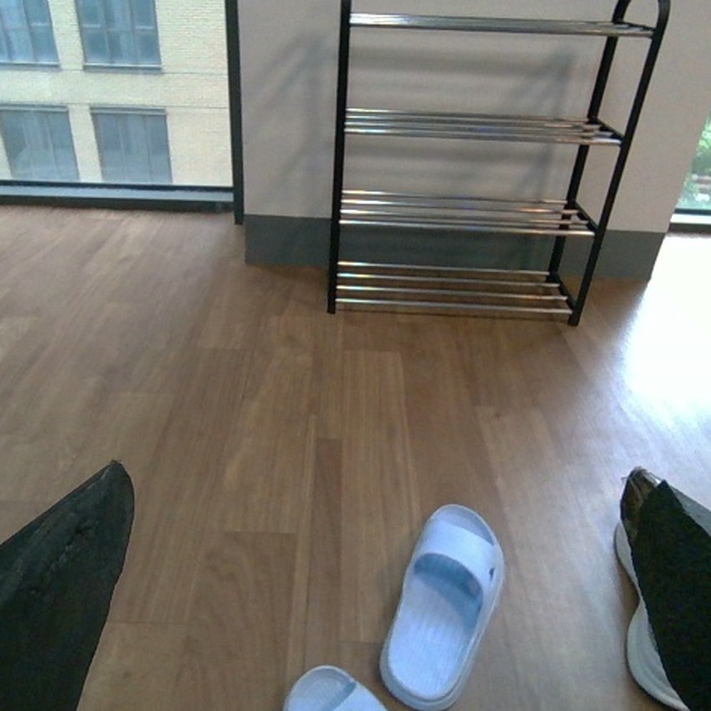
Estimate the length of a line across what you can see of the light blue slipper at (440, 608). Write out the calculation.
Actual size ≈ 8.9 cm
Edges: (402, 594), (487, 626)
Size in pixels = √((487 − 402)² + (626 − 594)²) = 91 px
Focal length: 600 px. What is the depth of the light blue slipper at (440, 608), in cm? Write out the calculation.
Distance from the camera = focal length × actual size ÷ size in pixels = 600 × 8.9 ÷ 91 = 58.7 cm
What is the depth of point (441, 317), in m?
1.17
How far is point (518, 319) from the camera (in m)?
1.17
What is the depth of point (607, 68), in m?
1.15
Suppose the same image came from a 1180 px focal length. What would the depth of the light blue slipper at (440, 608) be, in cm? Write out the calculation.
Distance from the camera = focal length × actual size ÷ size in pixels = 1180 × 8.9 ÷ 91 = 115.4 cm
